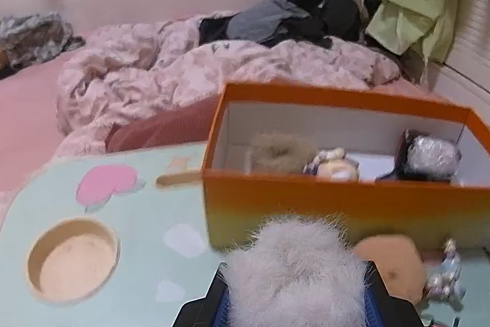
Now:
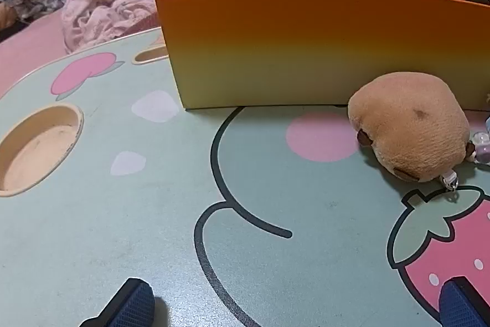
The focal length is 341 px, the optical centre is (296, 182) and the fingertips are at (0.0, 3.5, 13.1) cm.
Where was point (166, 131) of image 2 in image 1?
[197, 266]
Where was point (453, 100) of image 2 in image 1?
[416, 258]
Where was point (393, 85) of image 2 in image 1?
[374, 251]
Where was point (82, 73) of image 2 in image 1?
[106, 186]
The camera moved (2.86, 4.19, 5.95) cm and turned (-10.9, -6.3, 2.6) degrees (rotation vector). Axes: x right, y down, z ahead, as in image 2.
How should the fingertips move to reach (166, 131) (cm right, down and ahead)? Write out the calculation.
Same point in image 1: (197, 266)
Lens distortion: small
Without the rotation = (197, 266) rotated by (10.9, 6.3, -2.6) degrees = (241, 202)
Disparity in x = 241 − 166 = 75 px
Pixels from centre = 241 − 296 = -55 px
Depth = (focal length × move right − pixels from centre × move ahead) / disparity = (341 × 2.86 − (-55) × 5.95) / 75 = (975.26 − (-327.25)) / 75 = 1302.51 / 75 = 17.4 cm
Right of the camera ≈ -7.0 cm
Down from the camera ≈ -2.7 cm
From the fingertips = (right, down, depth) − fingertips = (-7.0, -2.7, 17.4) − (0.0, 3.5, 13.1) = (-7.0, -6.2, 4.3) cm
If I closed now, would that point be between the fingertips? no
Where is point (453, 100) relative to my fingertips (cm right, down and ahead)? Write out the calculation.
Same point in image 1: (416, 258)
Lens distortion: too large to triangulate
Depth ≈ 13.7 cm
Right of the camera ≈ 7.0 cm
Down from the camera ≈ -3.7 cm
From the fingertips = (right, down, depth) − fingertips = (7.0, -3.7, 13.7) − (0.0, 3.5, 13.1) = (7.0, -7.2, 0.6) cm
If I closed now, would that point be between the fingertips? no
